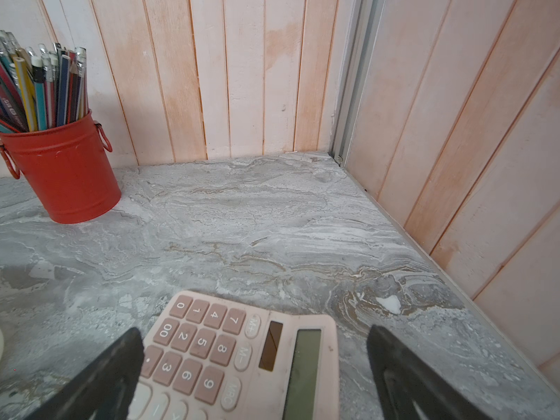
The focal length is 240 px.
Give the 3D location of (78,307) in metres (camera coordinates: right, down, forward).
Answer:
(-0.190, 0.086, 0.205)

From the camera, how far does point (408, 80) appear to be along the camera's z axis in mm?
350

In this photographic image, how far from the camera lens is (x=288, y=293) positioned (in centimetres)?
23.7

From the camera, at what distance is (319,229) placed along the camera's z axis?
12.31 inches

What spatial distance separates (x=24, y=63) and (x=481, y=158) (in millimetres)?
459

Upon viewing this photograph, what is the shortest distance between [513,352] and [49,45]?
655 millimetres

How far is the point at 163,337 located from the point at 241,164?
1.019ft

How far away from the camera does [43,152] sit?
232 mm

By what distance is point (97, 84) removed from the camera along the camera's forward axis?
1.189 ft

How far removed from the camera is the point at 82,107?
0.25 m

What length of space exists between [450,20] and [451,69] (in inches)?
2.00

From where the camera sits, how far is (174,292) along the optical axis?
0.23 meters

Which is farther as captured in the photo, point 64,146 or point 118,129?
point 118,129

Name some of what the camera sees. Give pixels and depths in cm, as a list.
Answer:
- pink calculator (245, 356): 16.8 cm

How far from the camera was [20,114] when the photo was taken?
214 mm

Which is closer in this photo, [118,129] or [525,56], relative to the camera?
[525,56]

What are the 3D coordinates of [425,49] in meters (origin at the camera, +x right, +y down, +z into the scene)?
(0.186, -0.195, 0.322)

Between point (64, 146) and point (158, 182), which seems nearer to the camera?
point (64, 146)
